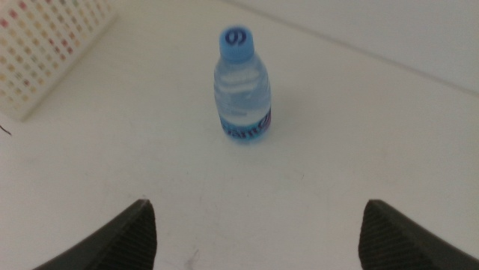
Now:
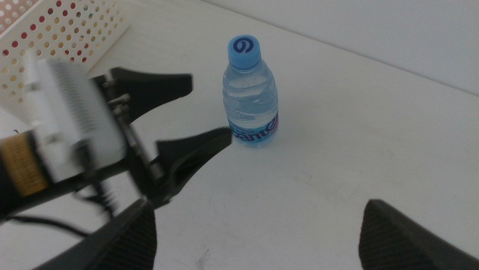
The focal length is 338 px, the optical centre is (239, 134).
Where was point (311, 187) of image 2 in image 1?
[304, 185]
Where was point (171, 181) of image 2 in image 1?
moved
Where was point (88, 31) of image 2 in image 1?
[74, 20]
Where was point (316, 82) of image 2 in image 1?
[311, 78]
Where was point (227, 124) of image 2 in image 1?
[218, 120]
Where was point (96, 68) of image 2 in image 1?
[84, 60]
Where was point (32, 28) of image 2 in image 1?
[13, 16]
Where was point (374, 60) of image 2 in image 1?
[370, 56]
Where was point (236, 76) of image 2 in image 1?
[228, 70]
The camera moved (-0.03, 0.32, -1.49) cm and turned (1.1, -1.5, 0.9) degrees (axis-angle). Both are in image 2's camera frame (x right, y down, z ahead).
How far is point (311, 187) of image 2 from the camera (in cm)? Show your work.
Same point in image 1: (304, 185)
Lens distortion: small
With the camera's turn undone = (304, 185) rotated by (-1.1, 1.5, -0.9) degrees = (314, 191)
Disparity in y = 191 − 187 = 4 px, too small to triangulate
Estimated depth ≈ 43.0 cm
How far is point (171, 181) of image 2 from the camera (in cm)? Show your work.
Same point in image 1: it moved, so can't triangulate
Estimated depth ≈ 25.0 cm
